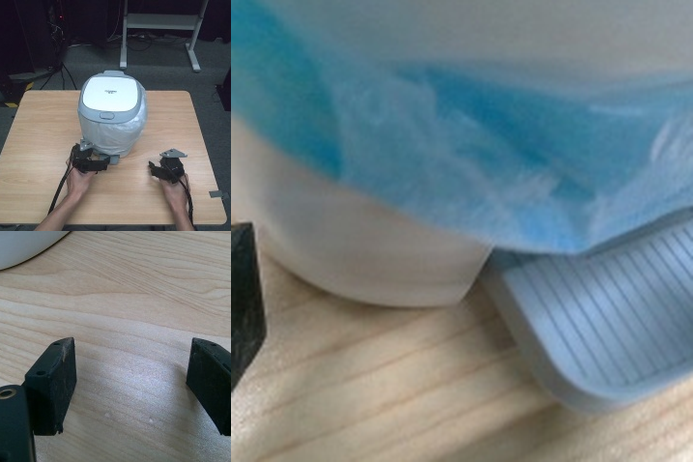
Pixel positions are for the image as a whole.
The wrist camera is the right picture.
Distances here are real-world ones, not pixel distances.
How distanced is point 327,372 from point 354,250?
1.50 inches

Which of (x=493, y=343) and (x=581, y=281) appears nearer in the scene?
(x=581, y=281)

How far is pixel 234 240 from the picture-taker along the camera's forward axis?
80 millimetres

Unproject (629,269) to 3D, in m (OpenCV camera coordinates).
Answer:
(0.032, 0.007, 0.100)

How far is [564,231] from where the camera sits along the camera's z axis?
0.281 ft

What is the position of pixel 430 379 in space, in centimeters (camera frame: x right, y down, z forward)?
(-0.7, 3.3, 11.5)

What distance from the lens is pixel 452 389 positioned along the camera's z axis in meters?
0.115

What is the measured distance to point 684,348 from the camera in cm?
9.4

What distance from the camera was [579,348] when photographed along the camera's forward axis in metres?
0.091

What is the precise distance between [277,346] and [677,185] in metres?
0.087

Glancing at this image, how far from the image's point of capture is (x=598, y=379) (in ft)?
0.291

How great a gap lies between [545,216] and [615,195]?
12 mm

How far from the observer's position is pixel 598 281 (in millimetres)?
98

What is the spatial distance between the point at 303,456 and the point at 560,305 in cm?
5.9

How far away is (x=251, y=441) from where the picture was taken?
0.103 meters

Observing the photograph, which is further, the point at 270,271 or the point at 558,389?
the point at 270,271

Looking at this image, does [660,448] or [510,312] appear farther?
[660,448]
